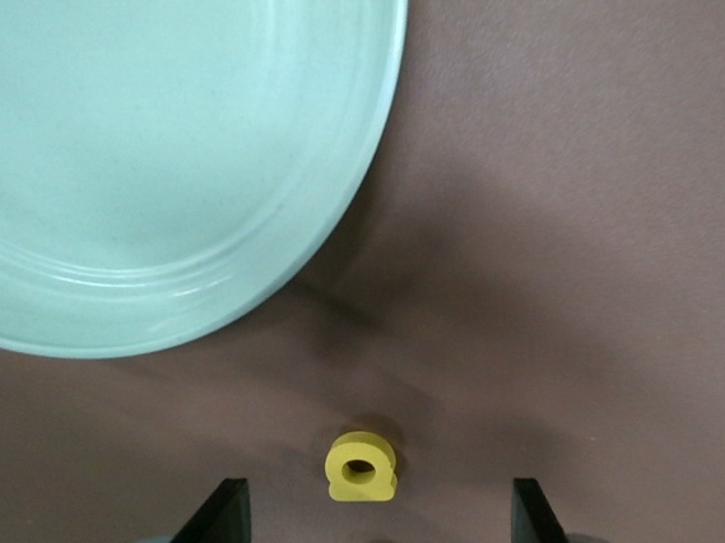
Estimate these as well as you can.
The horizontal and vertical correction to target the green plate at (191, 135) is 5.5 centimetres to the left and 11.4 centimetres up.
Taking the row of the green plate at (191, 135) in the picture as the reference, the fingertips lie below it.
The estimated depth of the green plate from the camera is 14.6 centimetres.
